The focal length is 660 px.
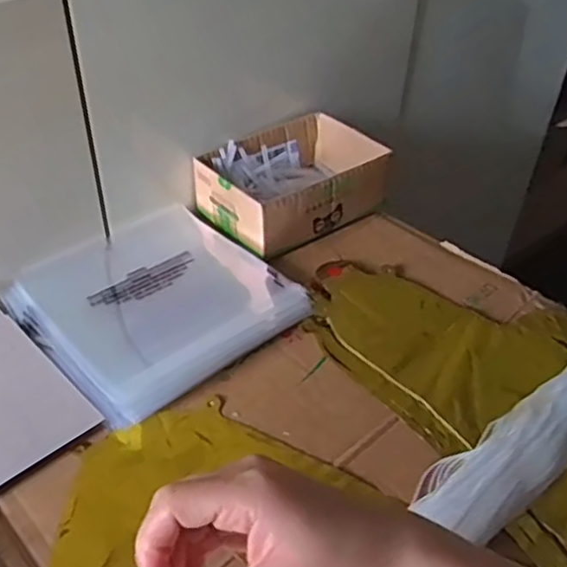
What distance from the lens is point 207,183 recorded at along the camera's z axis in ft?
2.326

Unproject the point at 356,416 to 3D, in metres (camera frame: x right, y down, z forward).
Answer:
(0.060, 0.109, 0.542)

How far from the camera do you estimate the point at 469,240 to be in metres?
1.442

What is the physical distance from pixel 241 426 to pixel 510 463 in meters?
0.206

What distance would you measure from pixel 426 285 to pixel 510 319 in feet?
0.287

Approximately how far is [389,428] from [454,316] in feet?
0.498

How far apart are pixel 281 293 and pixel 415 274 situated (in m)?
0.150

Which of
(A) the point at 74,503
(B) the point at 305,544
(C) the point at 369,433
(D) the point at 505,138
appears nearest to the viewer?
(B) the point at 305,544

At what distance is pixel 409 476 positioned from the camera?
0.506 m

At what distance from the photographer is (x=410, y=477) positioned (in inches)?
19.93

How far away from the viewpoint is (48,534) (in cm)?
45.7

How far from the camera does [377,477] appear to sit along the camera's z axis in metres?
0.502

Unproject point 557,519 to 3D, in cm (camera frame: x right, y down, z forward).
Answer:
(20.1, 17.4, 48.9)

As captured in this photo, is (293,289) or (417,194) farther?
(417,194)

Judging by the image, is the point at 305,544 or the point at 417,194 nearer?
the point at 305,544

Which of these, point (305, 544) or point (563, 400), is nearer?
point (305, 544)

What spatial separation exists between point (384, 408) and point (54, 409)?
0.270m

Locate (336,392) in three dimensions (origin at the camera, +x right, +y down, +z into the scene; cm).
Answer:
(4.5, 9.3, 56.4)

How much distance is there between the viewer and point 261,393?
55.6 cm

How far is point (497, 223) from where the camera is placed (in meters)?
1.431

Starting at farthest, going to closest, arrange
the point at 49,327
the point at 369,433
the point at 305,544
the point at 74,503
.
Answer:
the point at 49,327 → the point at 369,433 → the point at 74,503 → the point at 305,544

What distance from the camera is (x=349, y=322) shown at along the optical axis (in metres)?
0.624

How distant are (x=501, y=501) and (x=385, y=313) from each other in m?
0.215
